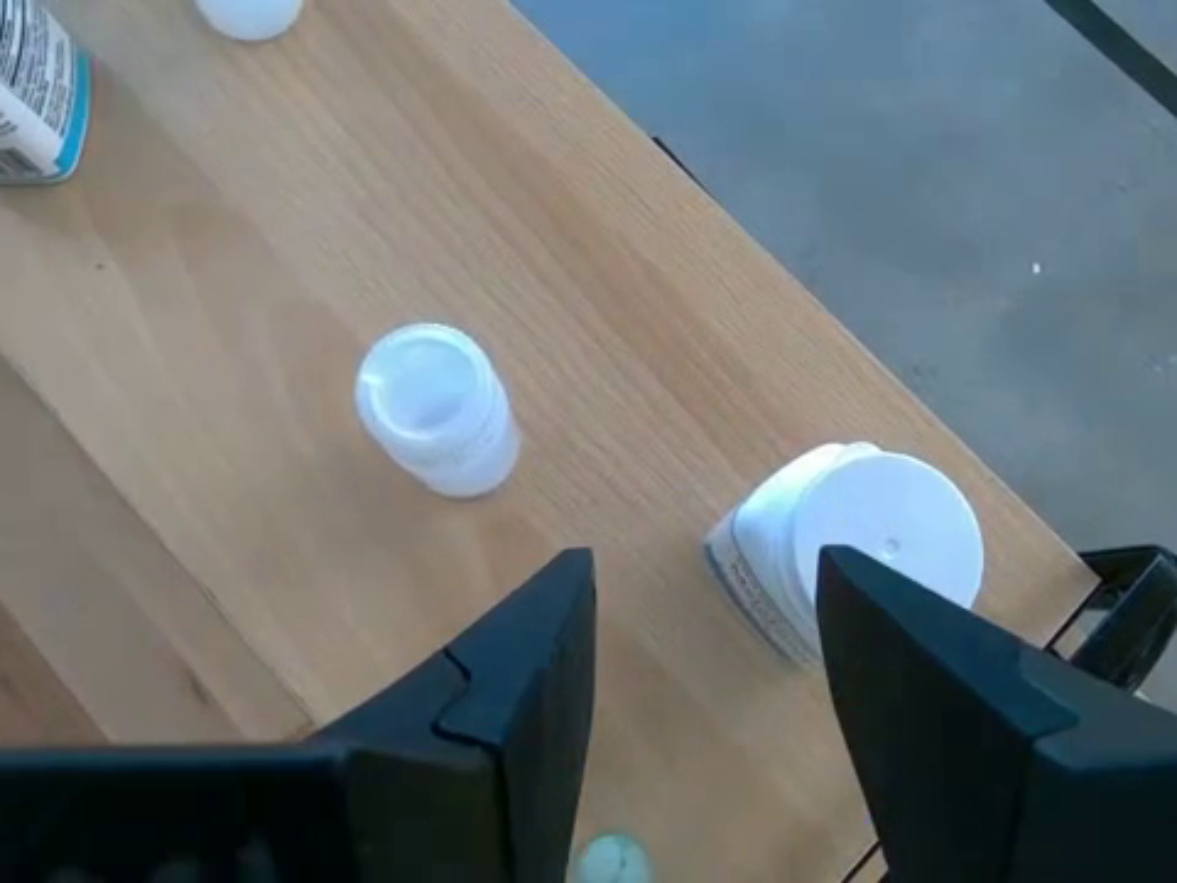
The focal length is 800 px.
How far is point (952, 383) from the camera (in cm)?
131.1
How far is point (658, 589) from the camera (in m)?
0.233
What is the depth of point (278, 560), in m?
0.227
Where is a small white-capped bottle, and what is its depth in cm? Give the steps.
Position in the image: (435, 408)
Endpoints: (392, 459), (490, 362)
Size in the image = sqrt((490 - 392)^2 + (459 - 362)^2) = 138 px
Actual size: about 3.4 cm
Depth = focal length * actual size / size in the image = 800 * 3.4 / 138 = 19.7 cm
